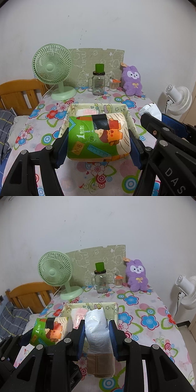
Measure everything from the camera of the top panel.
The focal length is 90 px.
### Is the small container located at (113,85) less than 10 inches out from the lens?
no

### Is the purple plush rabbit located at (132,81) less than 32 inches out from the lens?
yes

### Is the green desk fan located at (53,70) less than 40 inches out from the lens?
yes

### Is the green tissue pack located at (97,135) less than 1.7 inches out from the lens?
no

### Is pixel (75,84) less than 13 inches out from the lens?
no

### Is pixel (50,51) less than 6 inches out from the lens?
no

